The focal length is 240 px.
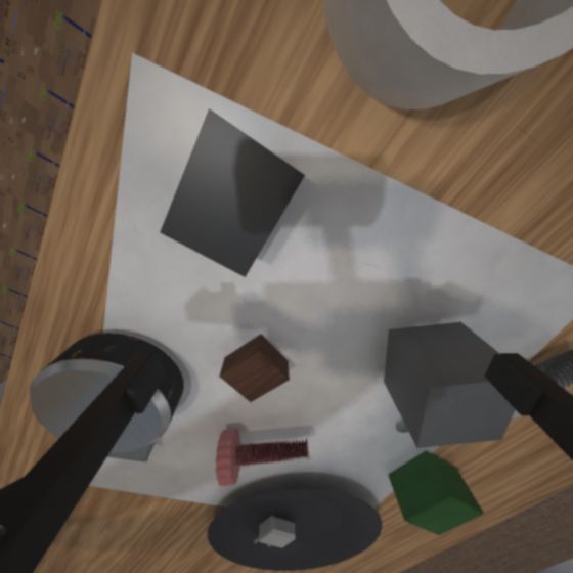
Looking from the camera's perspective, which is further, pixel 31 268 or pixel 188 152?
pixel 31 268

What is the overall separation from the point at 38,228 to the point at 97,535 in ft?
3.59

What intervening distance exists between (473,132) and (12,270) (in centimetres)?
150.2

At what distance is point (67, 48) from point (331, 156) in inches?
43.01

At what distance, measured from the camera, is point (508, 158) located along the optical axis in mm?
130

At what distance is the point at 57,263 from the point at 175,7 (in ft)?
0.48

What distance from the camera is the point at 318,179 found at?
131mm

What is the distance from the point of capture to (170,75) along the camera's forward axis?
11.0 cm

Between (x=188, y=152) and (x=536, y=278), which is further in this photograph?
(x=536, y=278)

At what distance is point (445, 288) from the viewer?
16.2cm

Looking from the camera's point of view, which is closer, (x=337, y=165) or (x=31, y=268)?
(x=337, y=165)

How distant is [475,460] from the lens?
0.830 ft

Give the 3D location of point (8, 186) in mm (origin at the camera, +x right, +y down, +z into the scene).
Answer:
(-993, -357, 861)

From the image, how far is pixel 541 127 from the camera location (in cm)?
12.5

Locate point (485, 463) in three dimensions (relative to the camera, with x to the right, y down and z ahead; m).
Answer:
(0.211, 0.187, 0.255)

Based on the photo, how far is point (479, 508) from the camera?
220 millimetres

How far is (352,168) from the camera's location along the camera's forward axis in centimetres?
12.9
